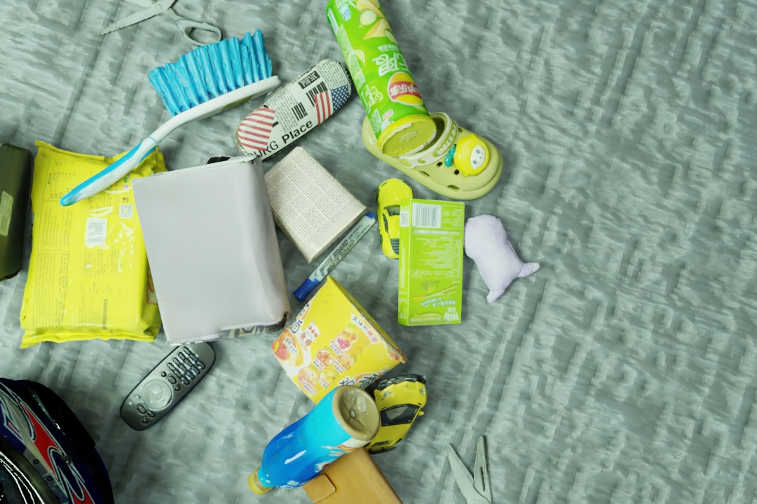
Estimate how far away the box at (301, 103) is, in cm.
79.4
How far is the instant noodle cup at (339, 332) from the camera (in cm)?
75.8
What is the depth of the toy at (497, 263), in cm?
83.0
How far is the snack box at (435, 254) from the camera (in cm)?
80.6
